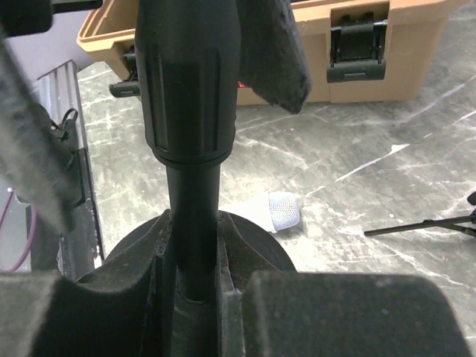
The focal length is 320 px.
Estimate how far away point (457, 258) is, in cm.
32.8
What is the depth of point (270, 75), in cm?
11.0
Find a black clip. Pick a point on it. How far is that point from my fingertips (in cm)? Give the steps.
Where the fingertips would meet: pixel (198, 218), depth ≈ 14.9 cm
Black clip: pixel (357, 50), depth ≈ 32.5 cm
Forward = object depth - fingertip depth = 32.5 - 14.9 = 17.6 cm
Right of the fingertips ≈ 15.4 cm
Down from the fingertips ≈ -14.7 cm
Distance = √(forward² + right² + down²) = √(17.6² + 15.4² + (-14.7)²) = 27.6 cm
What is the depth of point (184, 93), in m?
0.08
